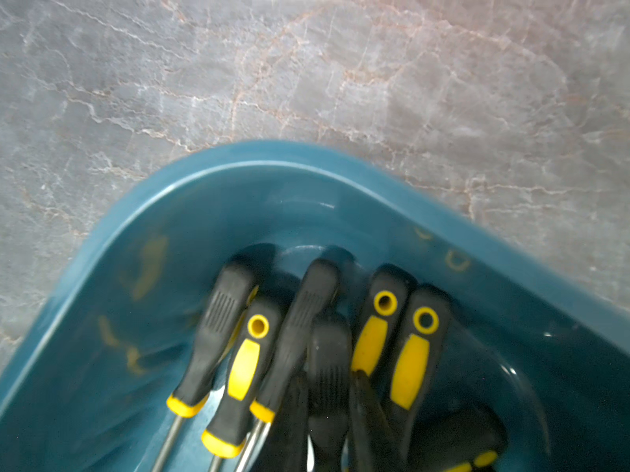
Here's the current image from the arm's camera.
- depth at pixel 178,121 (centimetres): 13.5
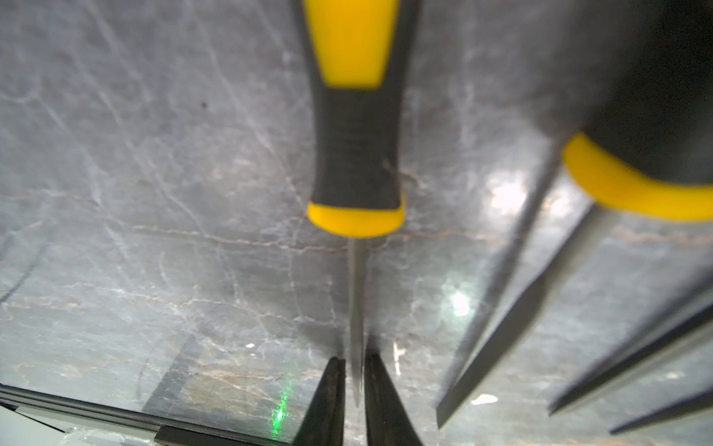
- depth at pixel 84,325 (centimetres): 11.5
